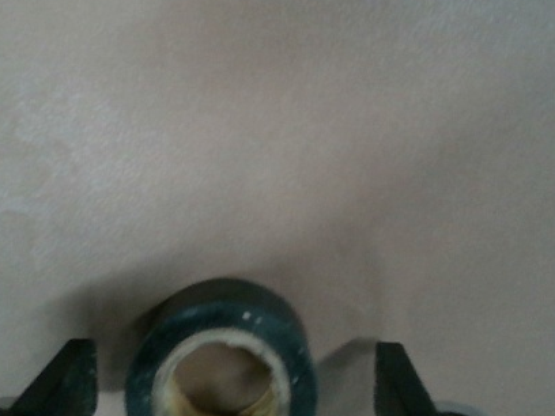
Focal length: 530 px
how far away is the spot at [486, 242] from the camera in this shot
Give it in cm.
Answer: 15.0 centimetres.
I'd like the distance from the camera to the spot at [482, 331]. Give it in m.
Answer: 0.156 metres.
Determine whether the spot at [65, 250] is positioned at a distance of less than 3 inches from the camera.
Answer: No.
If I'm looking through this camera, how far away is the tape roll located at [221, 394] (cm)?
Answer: 15.5 centimetres.
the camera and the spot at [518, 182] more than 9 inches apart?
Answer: No.
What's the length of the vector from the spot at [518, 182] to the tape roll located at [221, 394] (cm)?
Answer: 10.4 centimetres.
